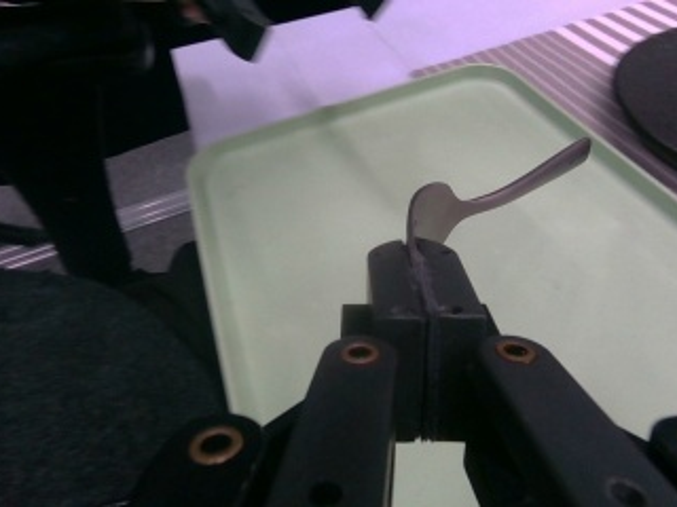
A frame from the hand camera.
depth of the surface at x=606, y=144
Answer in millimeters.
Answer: roughly 286 mm
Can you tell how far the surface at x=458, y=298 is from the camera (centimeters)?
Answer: roughly 9 cm
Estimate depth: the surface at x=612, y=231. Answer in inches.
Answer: roughly 10 in
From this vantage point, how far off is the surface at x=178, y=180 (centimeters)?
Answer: roughly 145 cm
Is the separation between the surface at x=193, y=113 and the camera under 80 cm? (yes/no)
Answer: yes
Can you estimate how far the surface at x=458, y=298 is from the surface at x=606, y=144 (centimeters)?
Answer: roughly 26 cm
